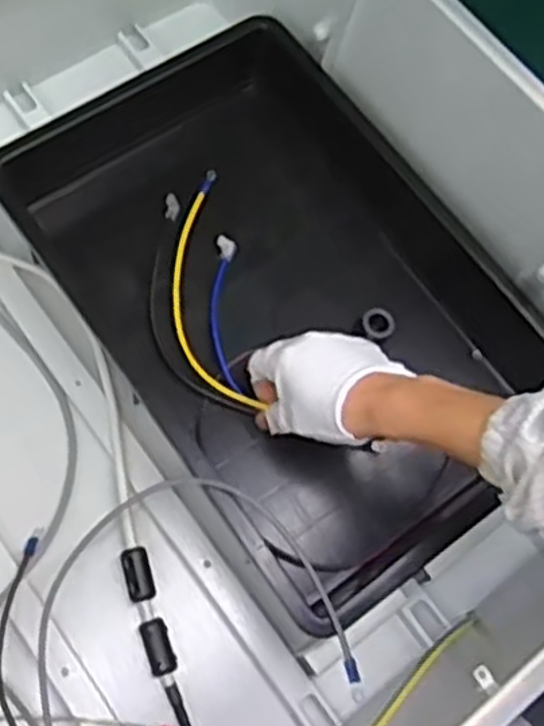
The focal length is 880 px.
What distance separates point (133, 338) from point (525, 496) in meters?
0.330

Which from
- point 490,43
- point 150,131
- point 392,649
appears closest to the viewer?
point 490,43

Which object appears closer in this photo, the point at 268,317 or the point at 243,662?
the point at 243,662

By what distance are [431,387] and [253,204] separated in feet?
0.880

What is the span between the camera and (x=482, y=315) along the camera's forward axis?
0.751m

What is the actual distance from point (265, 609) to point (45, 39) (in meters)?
0.537

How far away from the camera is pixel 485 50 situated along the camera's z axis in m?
0.619

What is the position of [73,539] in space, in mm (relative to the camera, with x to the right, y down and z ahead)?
(-150, 133, 662)

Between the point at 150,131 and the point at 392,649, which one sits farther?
the point at 150,131

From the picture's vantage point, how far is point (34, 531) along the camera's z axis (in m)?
0.661

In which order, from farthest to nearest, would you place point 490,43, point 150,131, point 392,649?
point 150,131 → point 392,649 → point 490,43

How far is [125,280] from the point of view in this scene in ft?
2.391

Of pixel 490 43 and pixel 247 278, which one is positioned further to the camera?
pixel 247 278

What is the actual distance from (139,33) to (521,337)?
0.454 m

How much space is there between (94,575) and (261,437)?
0.539 feet

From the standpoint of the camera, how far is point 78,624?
2.106 feet

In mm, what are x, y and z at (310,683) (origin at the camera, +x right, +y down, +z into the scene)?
(26, 230, 655)

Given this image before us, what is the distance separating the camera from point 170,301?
2.335 feet

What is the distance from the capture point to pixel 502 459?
517 millimetres

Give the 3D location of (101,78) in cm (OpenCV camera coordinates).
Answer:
(-16.2, -27.0, 81.3)

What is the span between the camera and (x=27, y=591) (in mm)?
644

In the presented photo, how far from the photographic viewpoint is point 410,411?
57.7cm

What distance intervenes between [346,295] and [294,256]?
0.056 meters
